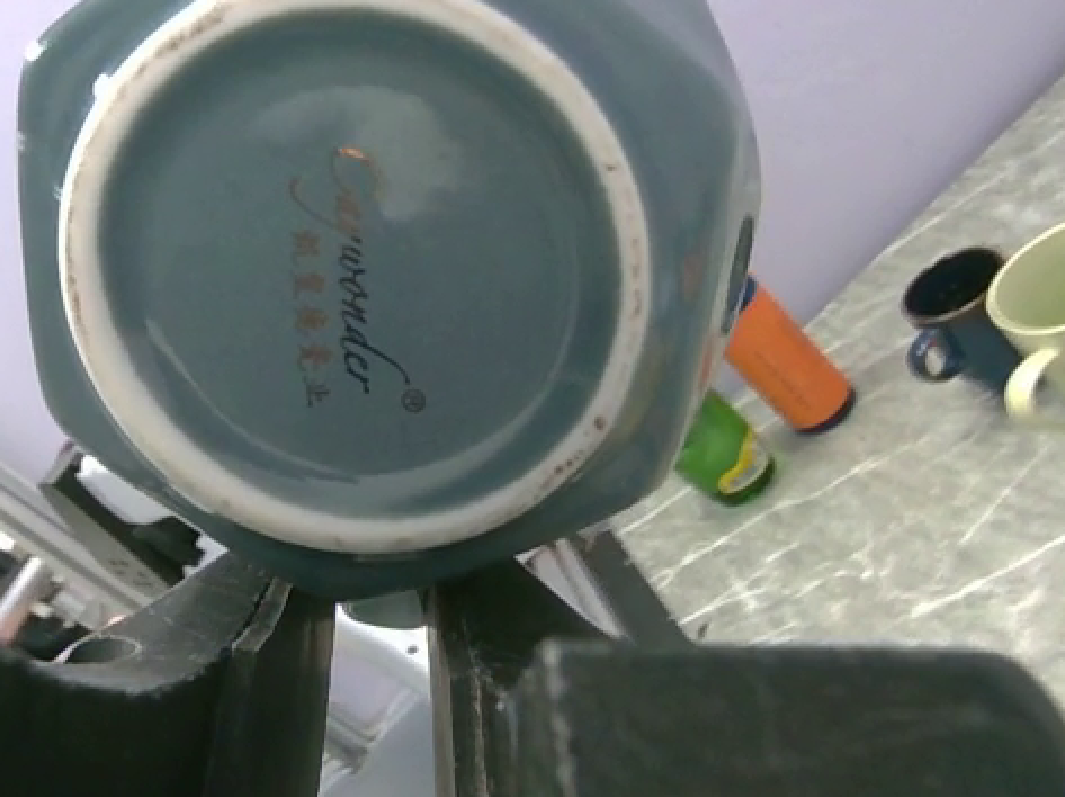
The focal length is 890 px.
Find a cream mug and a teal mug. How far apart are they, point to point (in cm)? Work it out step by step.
Cream mug: pixel (1054, 293), depth ≈ 51.6 cm
Teal mug: pixel (388, 158), depth ≈ 7.3 cm
Gap in the image plane ≈ 38.1 cm
Depth gap = 51.6 - 7.3 = 44.3 cm
Distance = sqrt(gap in the image plane^2 + depth gap^2) = sqrt(38.1^2 + 44.3^2) = 58.4 cm
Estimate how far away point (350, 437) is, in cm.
8.1
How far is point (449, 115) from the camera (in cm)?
7.2
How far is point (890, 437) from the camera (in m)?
0.619
